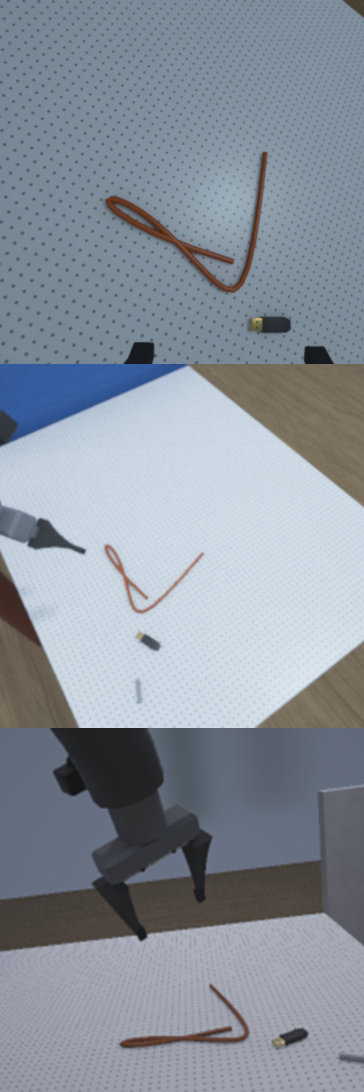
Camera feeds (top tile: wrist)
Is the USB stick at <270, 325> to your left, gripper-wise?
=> No.
